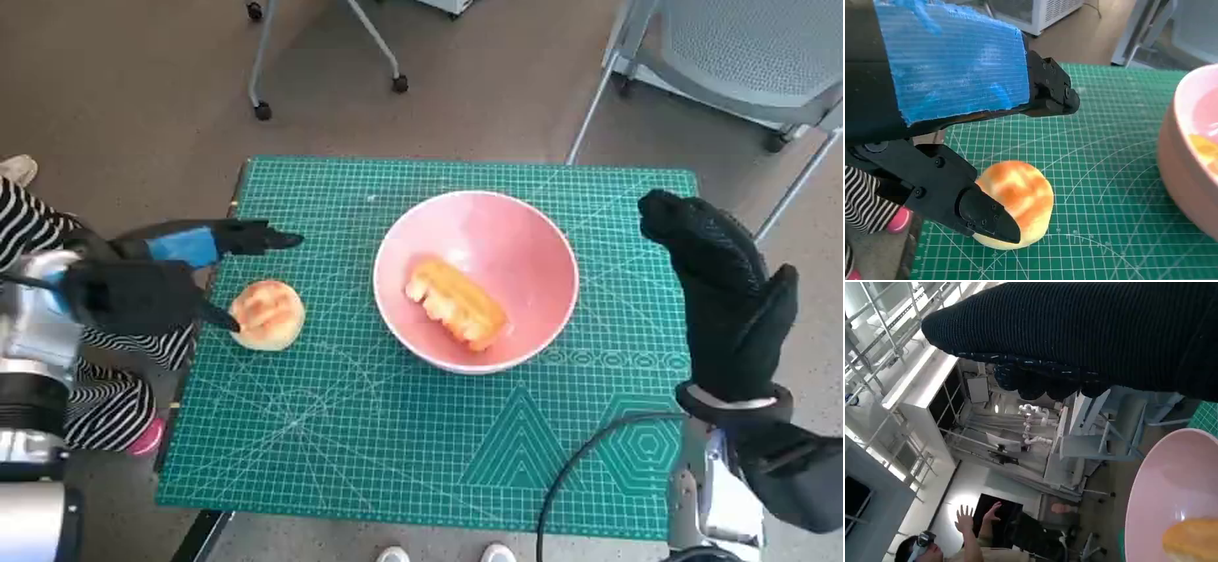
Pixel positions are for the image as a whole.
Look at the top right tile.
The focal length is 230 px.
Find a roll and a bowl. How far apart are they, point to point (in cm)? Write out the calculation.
Roll: at (1015, 201), depth ≈ 16.6 cm
Bowl: at (1189, 158), depth ≈ 16.9 cm
Gap across the image ≈ 13.3 cm
Depth gap = 16.9 − 16.6 = 0.3 cm
Total distance = √(gap across the image² + depth gap²) = √(13.3² + 0.3²) = 13.3 cm
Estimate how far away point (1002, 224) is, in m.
0.105
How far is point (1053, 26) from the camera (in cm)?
157.7
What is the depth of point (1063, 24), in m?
1.608
